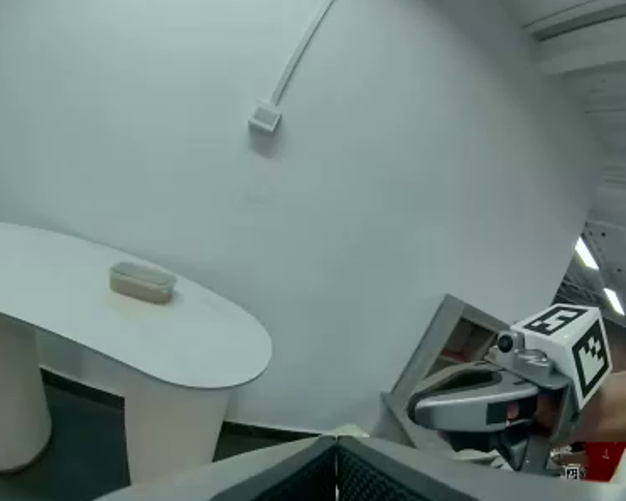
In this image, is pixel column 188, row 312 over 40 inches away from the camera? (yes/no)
No.
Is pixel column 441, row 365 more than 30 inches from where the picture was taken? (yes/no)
Yes.
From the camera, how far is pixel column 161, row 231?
33.0 inches.
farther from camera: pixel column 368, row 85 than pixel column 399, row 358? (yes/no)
No.
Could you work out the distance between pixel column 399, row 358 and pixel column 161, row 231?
44.3 inches.
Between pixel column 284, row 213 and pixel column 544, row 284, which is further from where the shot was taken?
Pixel column 544, row 284.
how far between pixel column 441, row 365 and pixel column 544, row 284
36.8 inches.
